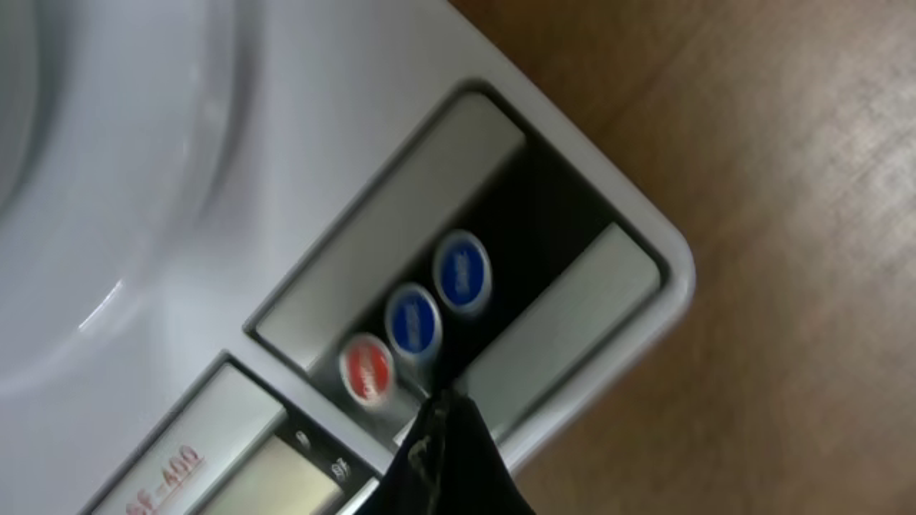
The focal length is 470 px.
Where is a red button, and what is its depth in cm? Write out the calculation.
Location: (368, 372)
Endpoints: (343, 349), (393, 392)
Apparent size = √((393 - 343)² + (392 - 349)²) = 66 px
Physical size ≈ 1.4 cm
Distance from the camera = focal length × physical size / apparent size = 470 × 1.4 / 66 = 10.0 cm
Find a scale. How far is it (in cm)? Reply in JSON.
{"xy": [286, 172], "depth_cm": 8.9}
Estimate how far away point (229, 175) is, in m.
0.089
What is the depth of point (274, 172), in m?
0.089
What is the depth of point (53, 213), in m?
0.078
